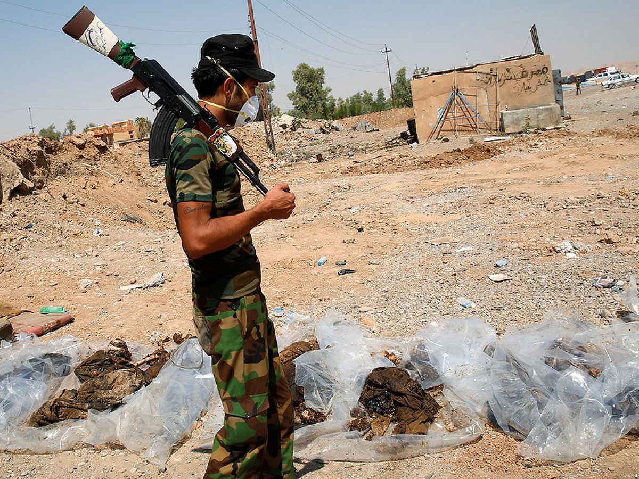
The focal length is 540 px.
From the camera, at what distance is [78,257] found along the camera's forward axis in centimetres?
707

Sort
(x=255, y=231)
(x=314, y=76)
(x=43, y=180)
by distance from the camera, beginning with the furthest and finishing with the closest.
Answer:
(x=314, y=76) → (x=43, y=180) → (x=255, y=231)

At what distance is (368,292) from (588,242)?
2.12 meters

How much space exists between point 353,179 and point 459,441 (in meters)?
9.38

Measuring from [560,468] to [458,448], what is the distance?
411mm

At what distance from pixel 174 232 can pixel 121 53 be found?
21.7 feet

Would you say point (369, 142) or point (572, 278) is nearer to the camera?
point (572, 278)

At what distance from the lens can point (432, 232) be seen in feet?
21.6

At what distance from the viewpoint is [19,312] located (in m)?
5.13

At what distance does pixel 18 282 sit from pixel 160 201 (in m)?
5.73

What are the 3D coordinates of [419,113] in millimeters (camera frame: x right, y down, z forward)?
(3234, -4108, 18025)

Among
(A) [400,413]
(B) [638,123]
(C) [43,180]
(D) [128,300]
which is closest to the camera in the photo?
(A) [400,413]

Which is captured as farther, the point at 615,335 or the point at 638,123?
the point at 638,123

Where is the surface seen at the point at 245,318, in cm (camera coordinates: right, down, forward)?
(-25, 27, 184)

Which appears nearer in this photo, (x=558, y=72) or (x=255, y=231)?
(x=255, y=231)

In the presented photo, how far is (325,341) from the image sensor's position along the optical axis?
3272mm

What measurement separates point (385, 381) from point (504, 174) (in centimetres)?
777

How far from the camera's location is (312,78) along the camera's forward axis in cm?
4376

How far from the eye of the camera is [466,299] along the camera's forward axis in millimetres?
4195

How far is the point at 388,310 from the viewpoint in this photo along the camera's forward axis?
4.23 m

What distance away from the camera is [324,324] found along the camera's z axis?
3428mm

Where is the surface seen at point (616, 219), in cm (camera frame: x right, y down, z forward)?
(299, -20, 573)

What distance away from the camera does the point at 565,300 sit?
3864 mm
